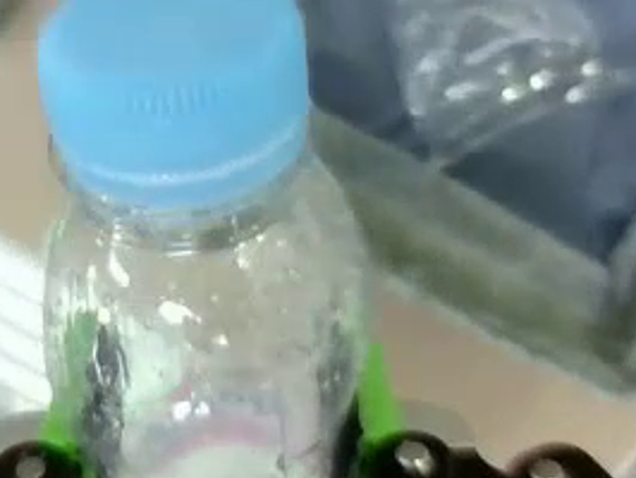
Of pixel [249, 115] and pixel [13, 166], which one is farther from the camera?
From the camera's viewpoint, the farther of pixel [13, 166] and pixel [249, 115] is pixel [13, 166].
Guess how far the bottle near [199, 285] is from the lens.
From where the picture was taken, the bottle near [199, 285] is about 10.3 cm away.
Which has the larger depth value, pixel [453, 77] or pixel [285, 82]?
Comparing pixel [453, 77] with pixel [285, 82], the object at greater depth is pixel [453, 77].
